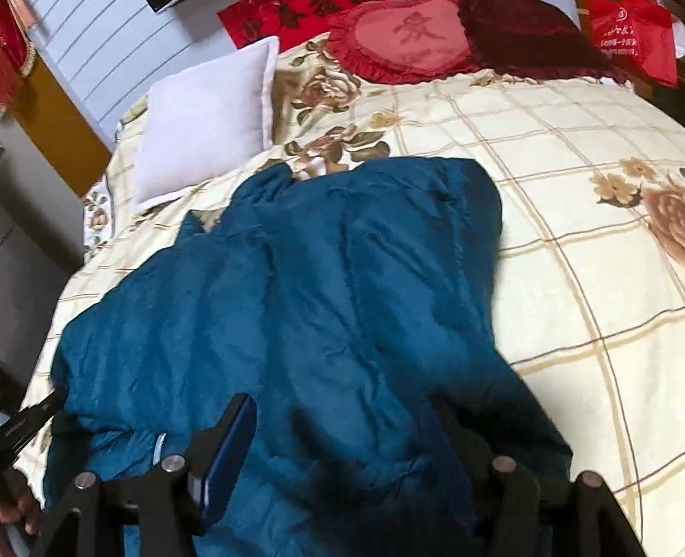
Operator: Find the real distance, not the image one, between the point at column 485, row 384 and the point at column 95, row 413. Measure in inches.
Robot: About 12.3 inches
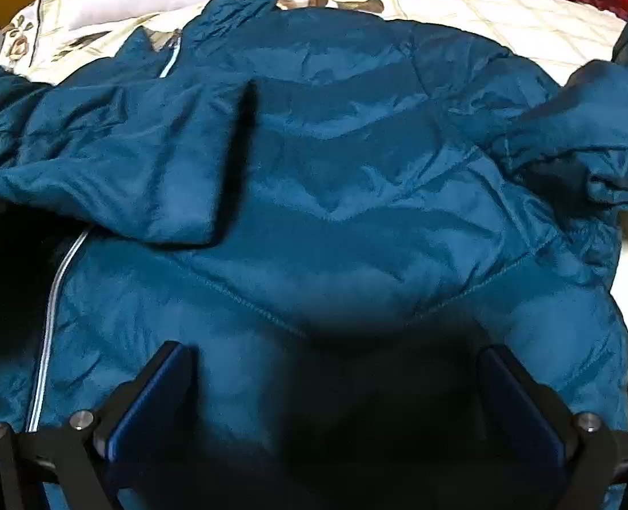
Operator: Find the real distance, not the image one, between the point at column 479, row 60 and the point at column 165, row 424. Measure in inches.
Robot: About 10.1 inches
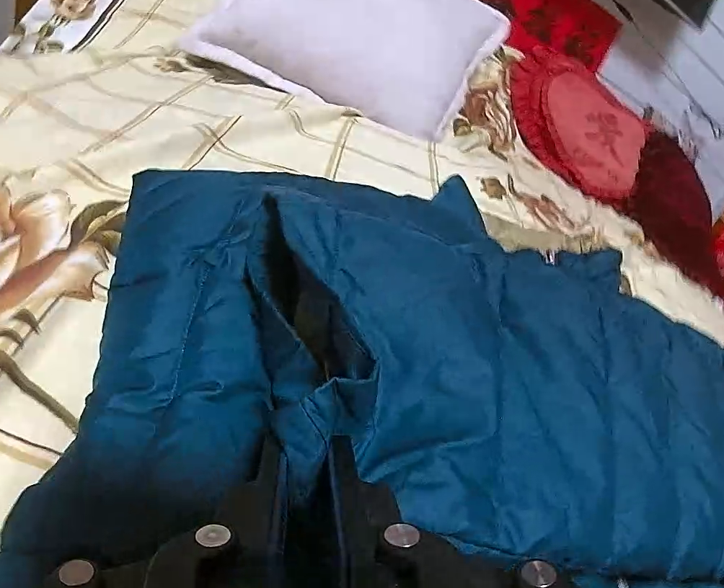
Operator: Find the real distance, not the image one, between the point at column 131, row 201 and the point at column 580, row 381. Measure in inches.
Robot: About 9.0 inches
